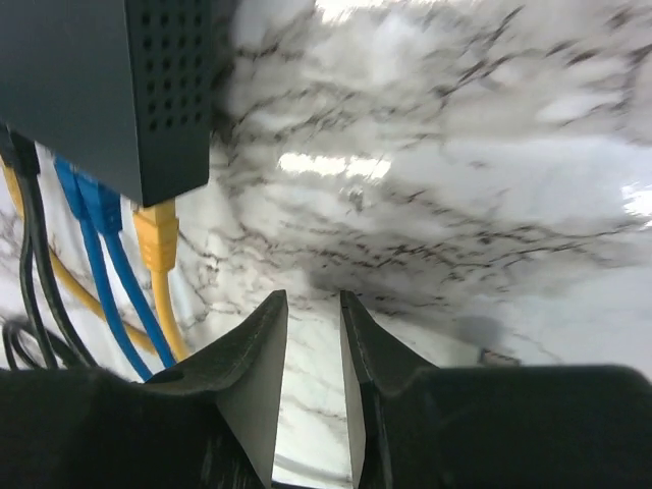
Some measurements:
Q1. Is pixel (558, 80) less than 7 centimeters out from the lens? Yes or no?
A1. no

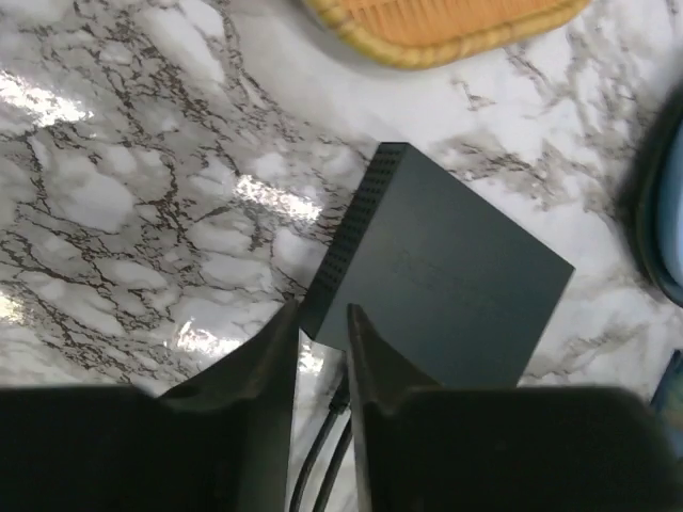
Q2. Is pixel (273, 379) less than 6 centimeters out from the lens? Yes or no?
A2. no

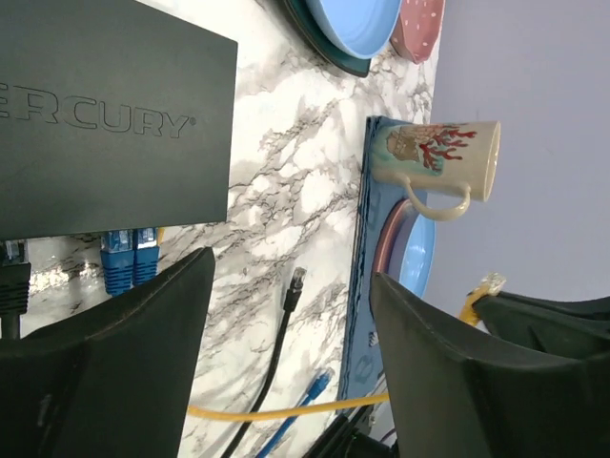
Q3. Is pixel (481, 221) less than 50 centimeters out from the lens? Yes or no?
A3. no

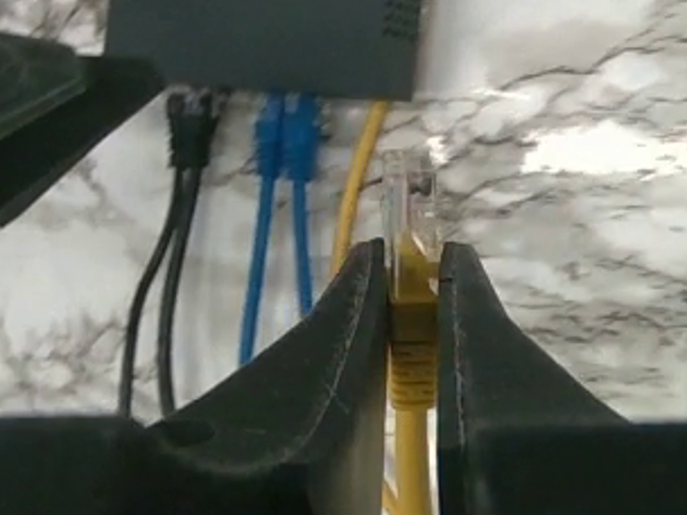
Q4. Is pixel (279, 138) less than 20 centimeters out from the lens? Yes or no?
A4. no

